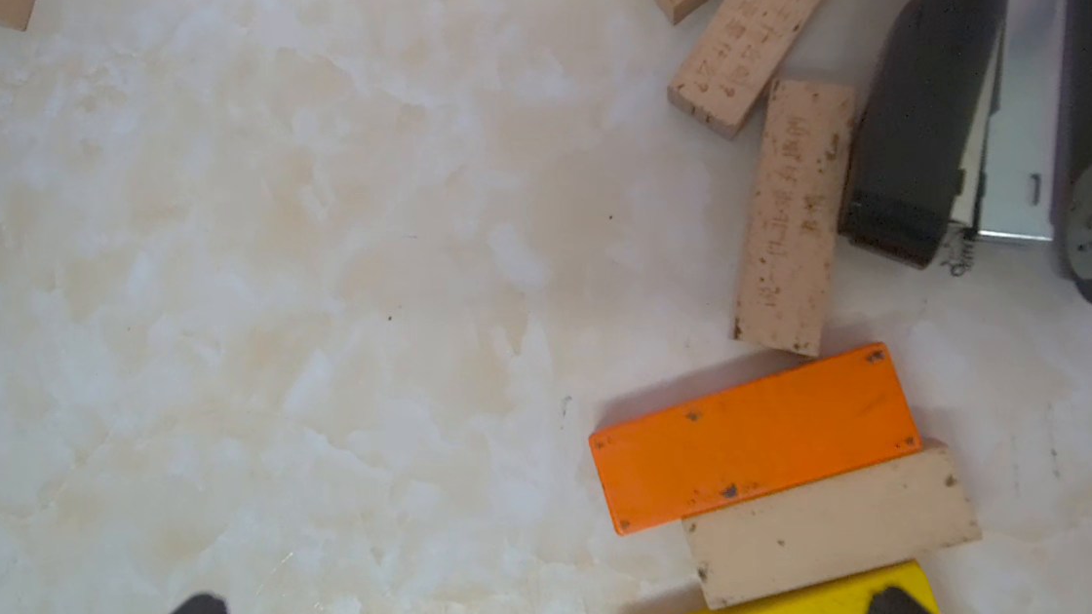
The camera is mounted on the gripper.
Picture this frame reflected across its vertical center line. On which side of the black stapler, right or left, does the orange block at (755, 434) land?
Right.

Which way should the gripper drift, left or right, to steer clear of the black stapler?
Left.

